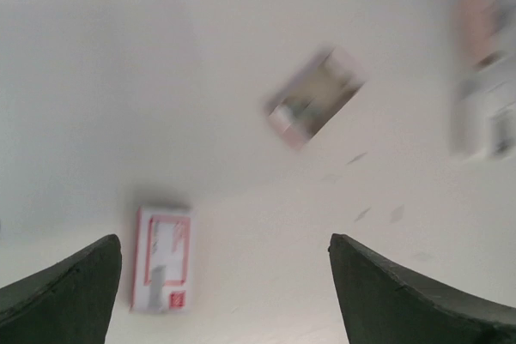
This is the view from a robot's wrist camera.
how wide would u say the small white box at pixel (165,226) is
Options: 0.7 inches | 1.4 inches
1.4 inches
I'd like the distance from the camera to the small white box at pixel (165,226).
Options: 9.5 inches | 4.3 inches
9.5 inches
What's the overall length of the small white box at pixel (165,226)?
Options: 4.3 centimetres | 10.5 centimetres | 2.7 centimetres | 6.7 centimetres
6.7 centimetres
